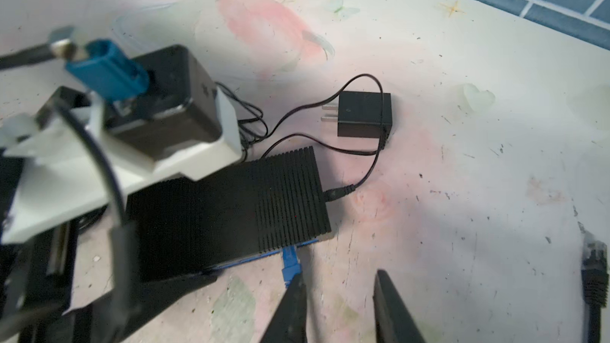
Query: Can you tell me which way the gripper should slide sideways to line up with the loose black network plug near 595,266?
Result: Right.
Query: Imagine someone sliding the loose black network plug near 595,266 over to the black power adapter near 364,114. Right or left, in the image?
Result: Left.
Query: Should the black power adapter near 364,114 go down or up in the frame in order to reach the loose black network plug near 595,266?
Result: Down.
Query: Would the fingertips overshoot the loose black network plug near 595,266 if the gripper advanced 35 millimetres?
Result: No.
